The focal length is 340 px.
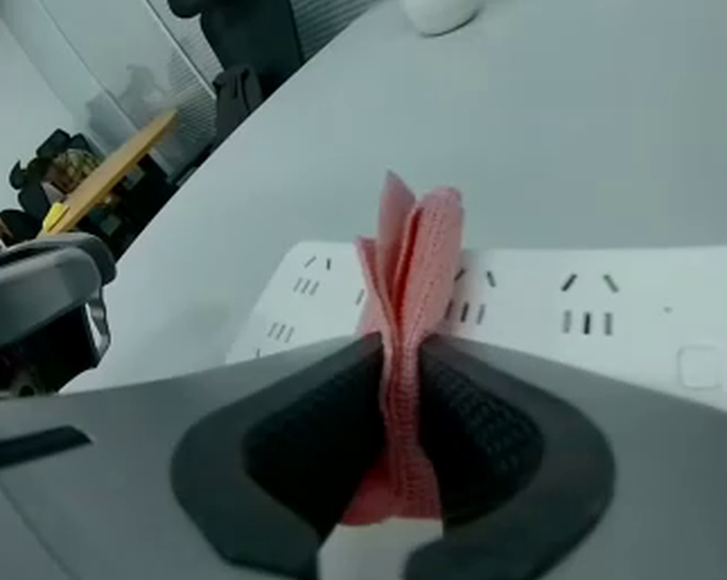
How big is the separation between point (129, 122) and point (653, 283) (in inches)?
106.50

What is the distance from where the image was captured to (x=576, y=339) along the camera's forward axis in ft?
0.322

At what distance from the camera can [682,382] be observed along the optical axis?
2.94 inches

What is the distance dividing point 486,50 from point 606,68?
144 mm

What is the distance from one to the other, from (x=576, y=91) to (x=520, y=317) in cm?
18.8

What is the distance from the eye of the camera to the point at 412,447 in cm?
11.5

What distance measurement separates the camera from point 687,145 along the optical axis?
0.400 feet

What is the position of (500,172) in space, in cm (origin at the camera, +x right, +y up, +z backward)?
(8.4, 6.9, -18.8)

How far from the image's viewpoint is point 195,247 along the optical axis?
346 millimetres

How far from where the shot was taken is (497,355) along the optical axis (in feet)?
0.337

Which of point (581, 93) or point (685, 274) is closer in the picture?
point (685, 274)

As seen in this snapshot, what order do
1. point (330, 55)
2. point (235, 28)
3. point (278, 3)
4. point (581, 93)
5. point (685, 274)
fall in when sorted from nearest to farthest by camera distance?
1. point (685, 274)
2. point (581, 93)
3. point (330, 55)
4. point (278, 3)
5. point (235, 28)

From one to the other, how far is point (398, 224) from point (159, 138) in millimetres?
1592

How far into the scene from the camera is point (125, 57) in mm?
1359

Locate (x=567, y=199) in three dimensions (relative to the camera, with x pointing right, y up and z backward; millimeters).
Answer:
(107, 42, -154)

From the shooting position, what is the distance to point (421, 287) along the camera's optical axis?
0.104 meters

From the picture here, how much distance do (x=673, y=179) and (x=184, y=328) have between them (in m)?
0.343

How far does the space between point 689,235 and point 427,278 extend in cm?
12.1

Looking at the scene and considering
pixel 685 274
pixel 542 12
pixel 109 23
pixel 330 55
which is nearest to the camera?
pixel 685 274

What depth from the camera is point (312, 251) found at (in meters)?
0.191

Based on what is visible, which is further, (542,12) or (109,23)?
(109,23)

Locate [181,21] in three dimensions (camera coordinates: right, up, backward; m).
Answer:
(-0.797, 1.017, -1.024)

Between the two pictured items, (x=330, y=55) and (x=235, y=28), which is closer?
(x=330, y=55)
